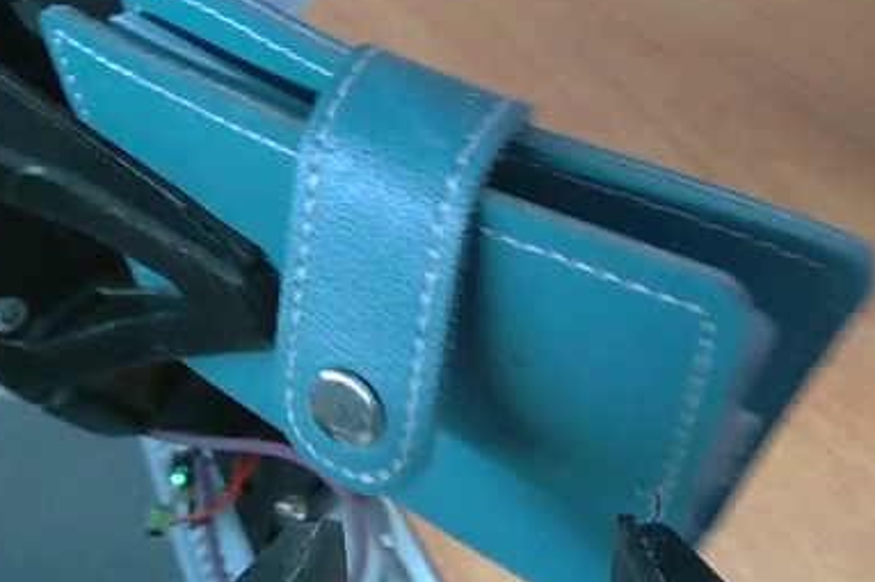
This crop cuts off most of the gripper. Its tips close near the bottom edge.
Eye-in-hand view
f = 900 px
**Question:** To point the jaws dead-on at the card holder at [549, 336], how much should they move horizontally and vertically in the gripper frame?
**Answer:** Move 0.8 cm right and 2.1 cm up.

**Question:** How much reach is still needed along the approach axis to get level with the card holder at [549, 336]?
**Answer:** 1.3 cm along the approach axis.

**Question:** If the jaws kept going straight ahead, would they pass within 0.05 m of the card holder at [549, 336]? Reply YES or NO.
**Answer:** YES

